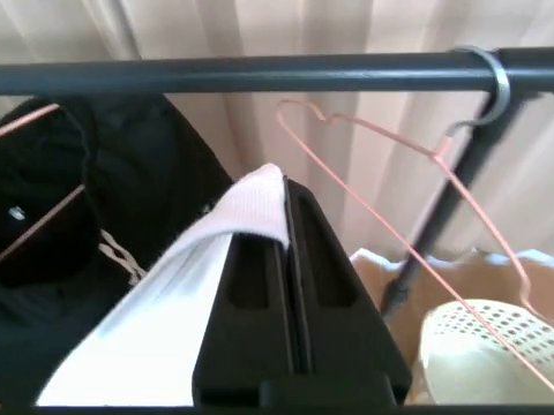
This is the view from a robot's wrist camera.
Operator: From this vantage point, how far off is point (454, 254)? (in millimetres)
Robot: 1342
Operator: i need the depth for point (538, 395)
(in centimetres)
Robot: 108.5
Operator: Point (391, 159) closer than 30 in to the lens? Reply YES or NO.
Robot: NO
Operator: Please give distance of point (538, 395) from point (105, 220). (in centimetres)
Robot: 122.6
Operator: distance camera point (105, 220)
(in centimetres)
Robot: 51.1
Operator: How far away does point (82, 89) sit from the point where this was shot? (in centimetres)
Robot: 26.3
